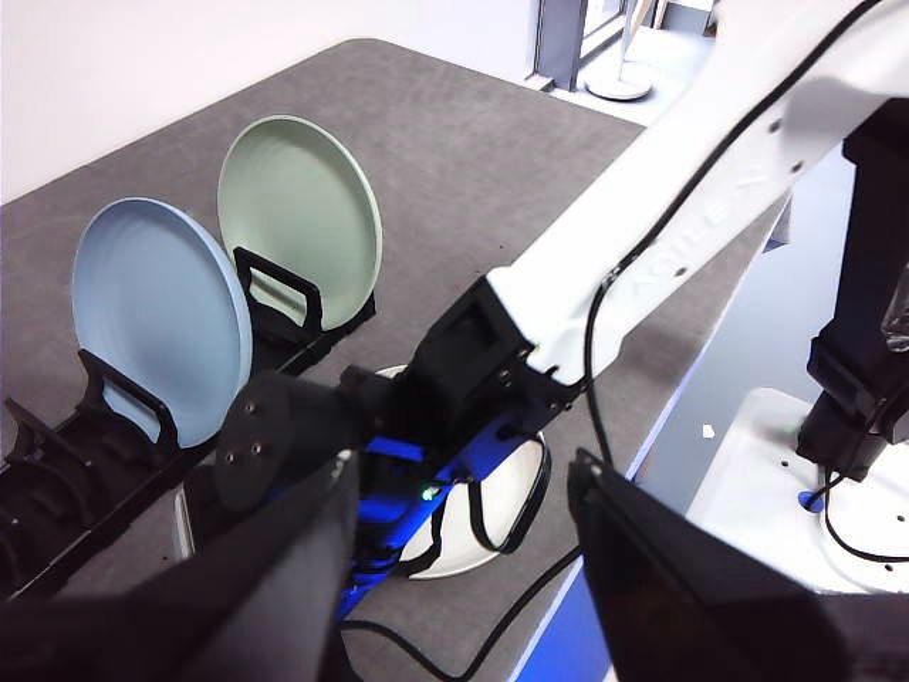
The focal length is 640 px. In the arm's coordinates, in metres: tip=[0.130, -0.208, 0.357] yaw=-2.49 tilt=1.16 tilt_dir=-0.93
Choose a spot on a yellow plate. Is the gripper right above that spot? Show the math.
Yellow plate: at (450, 556)
Going straight down, the gripper lands: below the image
Offset right in the image ≈ -0.004 m
Offset up in the image ≈ 0.163 m
Image right, in the arm's axes = (cos(yaw), sin(yaw)) = (cos(-2.49), sin(-2.49)) = (-0.795, -0.606)
Image up, in the arm's axes = (-sin(yaw), cos(yaw)) = (0.606, -0.795)
Move = offset right * image right + offset up * image up = -0.004 * (-0.795, -0.606) + 0.163 * (0.606, -0.795) = (0.102, -0.127) m
Goal = tip + move = (0.130, -0.208) + (0.102, -0.127) = (0.232, -0.335) m
Length of the move = sqrt(0.102^2 + (-0.127)^2) = 0.163 m
Lined up (within 0.02 m)? 0.163 >= 0.02, so no
